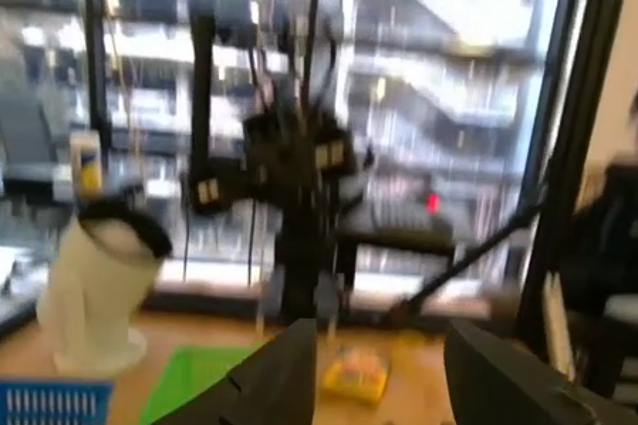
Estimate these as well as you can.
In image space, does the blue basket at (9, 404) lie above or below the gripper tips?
below
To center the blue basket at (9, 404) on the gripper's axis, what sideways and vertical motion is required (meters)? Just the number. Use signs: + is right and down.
[-0.301, 0.202]
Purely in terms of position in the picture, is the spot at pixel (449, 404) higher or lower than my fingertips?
lower
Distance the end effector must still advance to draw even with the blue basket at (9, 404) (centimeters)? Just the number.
23.8
